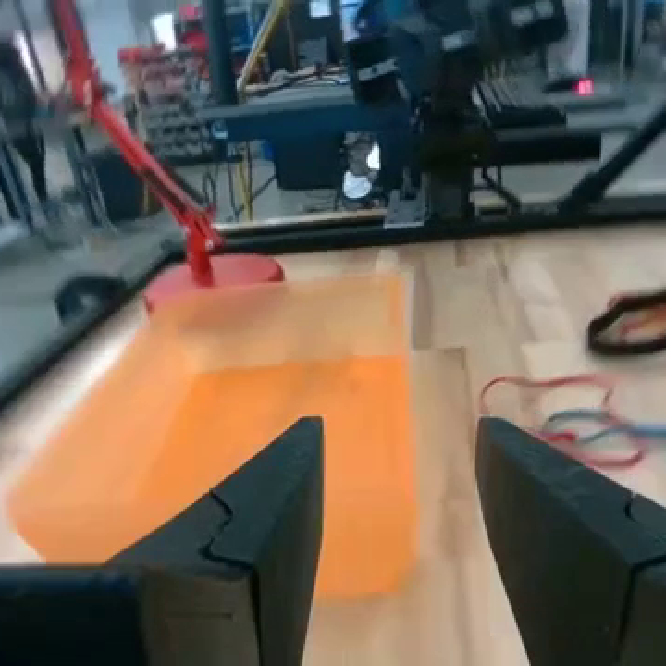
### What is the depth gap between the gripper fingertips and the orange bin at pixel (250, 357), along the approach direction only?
0.260 m

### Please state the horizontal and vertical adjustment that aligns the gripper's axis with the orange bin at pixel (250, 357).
0.073 m left and 0.087 m down

